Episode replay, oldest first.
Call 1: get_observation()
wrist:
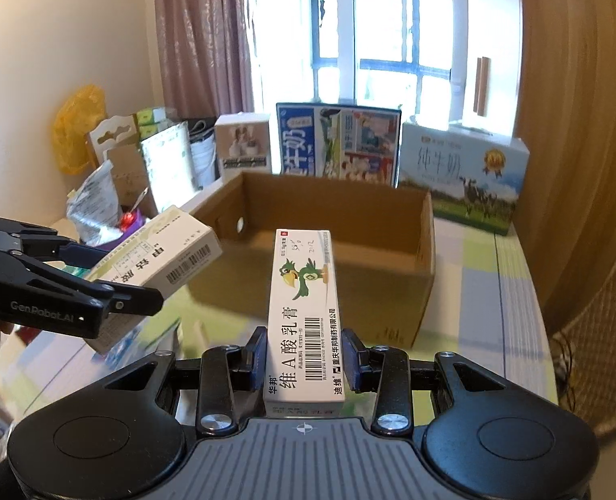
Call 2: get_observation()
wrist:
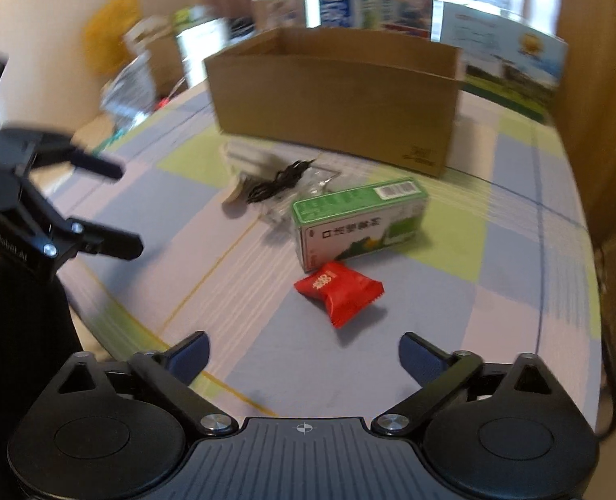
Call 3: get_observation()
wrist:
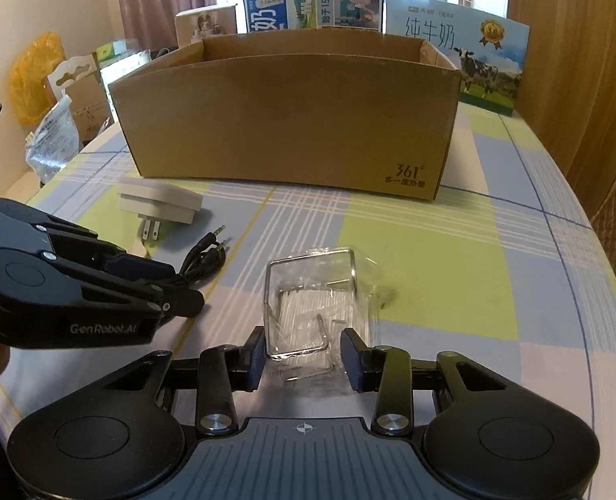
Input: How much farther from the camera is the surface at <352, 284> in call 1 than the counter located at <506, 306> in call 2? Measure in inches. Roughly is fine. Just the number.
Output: 4
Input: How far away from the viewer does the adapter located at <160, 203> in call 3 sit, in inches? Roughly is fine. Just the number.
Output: 8
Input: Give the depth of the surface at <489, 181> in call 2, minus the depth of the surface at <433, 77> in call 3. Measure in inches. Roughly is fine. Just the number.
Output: 6
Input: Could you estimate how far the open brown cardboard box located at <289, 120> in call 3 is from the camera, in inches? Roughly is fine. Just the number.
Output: 9
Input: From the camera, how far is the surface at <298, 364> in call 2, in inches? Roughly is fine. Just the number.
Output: 8
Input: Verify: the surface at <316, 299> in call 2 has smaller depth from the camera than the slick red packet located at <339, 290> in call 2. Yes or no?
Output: no
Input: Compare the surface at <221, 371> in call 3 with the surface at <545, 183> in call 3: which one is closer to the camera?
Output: surface at <221, 371> in call 3
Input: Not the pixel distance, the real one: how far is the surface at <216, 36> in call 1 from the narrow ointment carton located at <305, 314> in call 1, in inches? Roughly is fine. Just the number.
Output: 70
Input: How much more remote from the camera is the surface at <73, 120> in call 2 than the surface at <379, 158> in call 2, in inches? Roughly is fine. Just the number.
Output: 35
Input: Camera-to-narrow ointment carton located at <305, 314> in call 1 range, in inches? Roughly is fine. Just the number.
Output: 6
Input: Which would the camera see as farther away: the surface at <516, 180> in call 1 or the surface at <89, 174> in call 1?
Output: surface at <89, 174> in call 1
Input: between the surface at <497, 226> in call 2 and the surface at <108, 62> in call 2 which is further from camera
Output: surface at <108, 62> in call 2
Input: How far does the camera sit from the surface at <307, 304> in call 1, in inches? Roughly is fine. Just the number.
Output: 6
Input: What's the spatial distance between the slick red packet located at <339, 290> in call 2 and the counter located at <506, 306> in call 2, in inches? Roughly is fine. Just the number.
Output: 6
